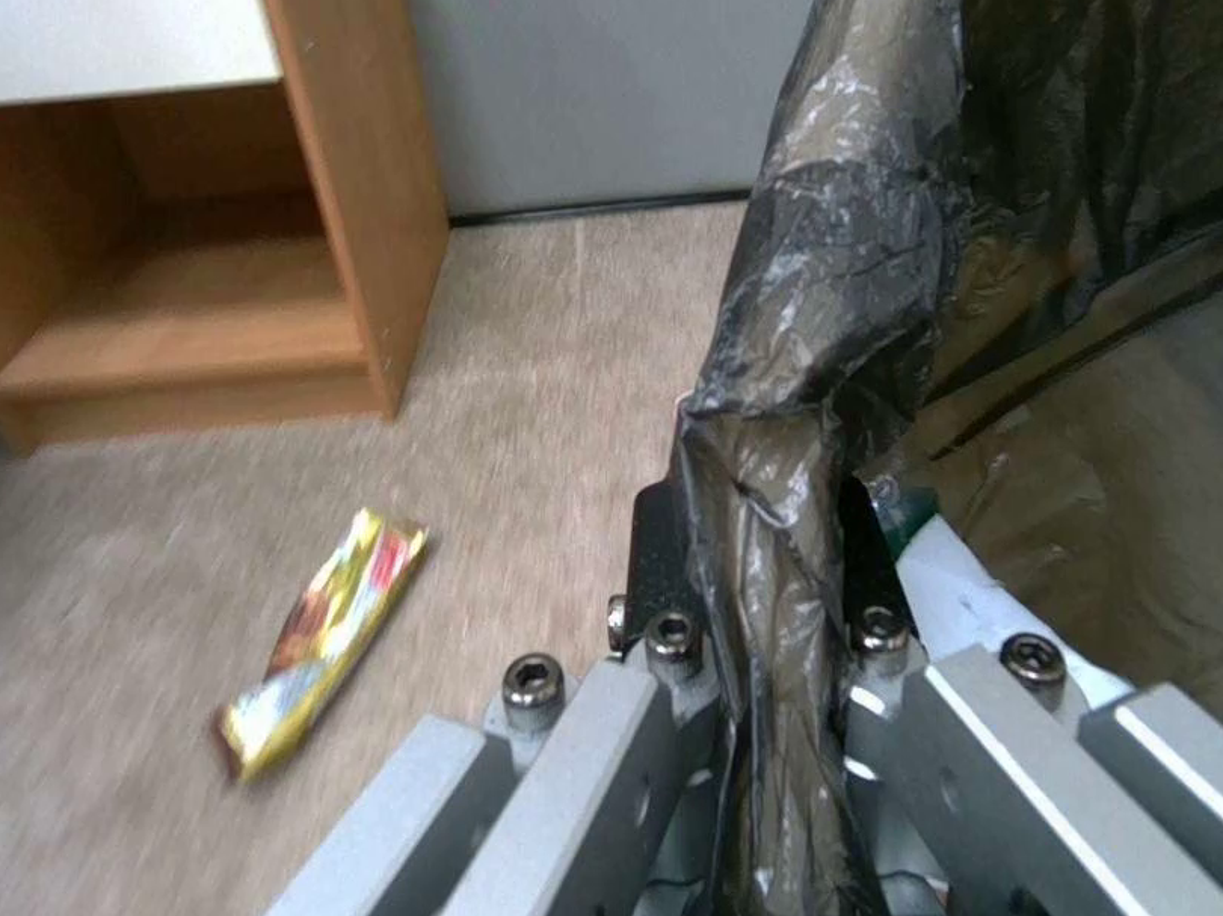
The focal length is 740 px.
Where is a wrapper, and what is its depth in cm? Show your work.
Pixel: (358, 584)
Opposite edges: (285, 623), (350, 667)
Apparent size = √((350 − 285)² + (667 − 623)²) = 78 px
Physical size ≈ 5.4 cm
Distance from the camera = focal length × physical size / apparent size = 740 × 5.4 / 78 = 51.2 cm
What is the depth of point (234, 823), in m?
0.45
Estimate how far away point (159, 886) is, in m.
0.43
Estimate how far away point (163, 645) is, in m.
0.53
